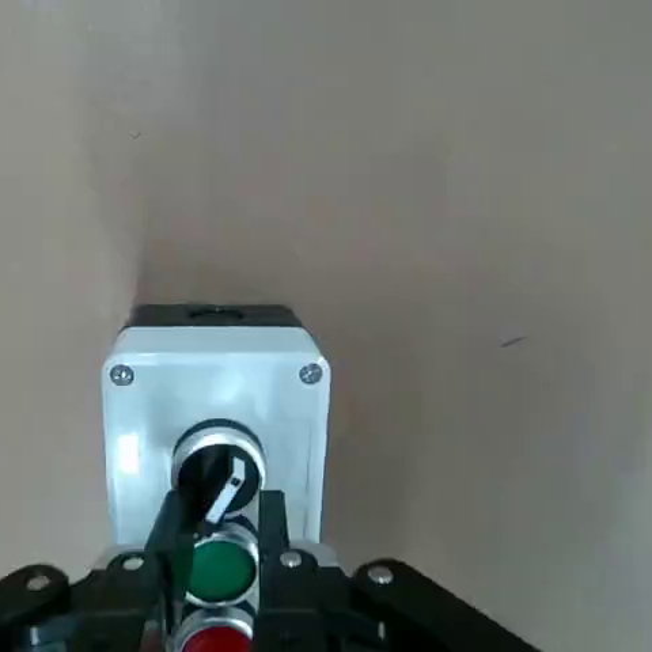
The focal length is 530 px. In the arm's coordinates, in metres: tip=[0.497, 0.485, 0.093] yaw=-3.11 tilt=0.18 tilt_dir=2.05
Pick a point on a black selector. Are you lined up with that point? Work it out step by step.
Black selector: pixel (220, 477)
Where the gripper would land: (230, 508)
Offset right in the picture: about -0.003 m
Offset up in the picture: about 0.012 m
Picture right, in the arm's axes = (cos(yaw), sin(yaw)) = (cos(-3.11), sin(-3.11)) = (-1.000, -0.032)
Picture up, in the arm's axes = (-sin(yaw), cos(yaw)) = (0.032, -1.000)
Move = offset right * picture right + offset up * picture up = -0.003 * (-1.000, -0.032) + 0.012 * (0.032, -1.000) = (0.003, -0.012) m
New position = tip + move = (0.497, 0.485) + (0.003, -0.012) = (0.500, 0.473) m
Distance to move = sqrt(0.003^2 + (-0.012)^2) = 0.012 m
Lined up (within 0.02 m)? 0.012 < 0.02, so yes
